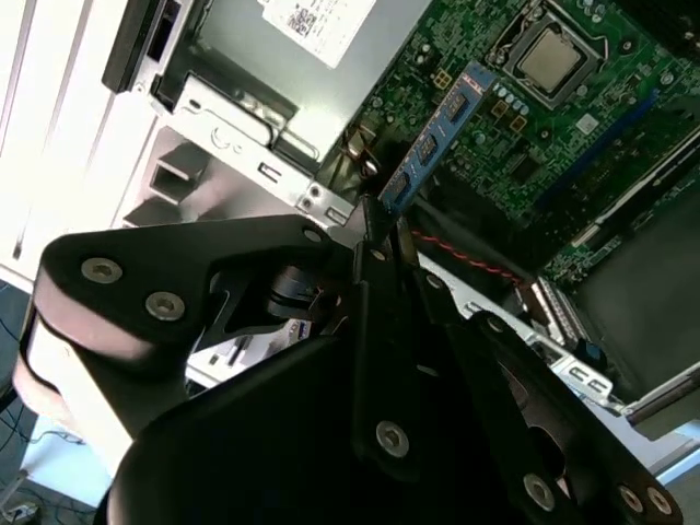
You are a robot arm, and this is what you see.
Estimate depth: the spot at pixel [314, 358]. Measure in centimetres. 8.4 cm
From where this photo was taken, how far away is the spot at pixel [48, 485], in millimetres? 1989 mm
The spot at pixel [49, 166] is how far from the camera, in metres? 0.404 m
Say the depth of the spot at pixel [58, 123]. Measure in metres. 0.381 m
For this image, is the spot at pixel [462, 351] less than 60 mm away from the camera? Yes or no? no
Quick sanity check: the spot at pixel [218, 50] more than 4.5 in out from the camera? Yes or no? yes
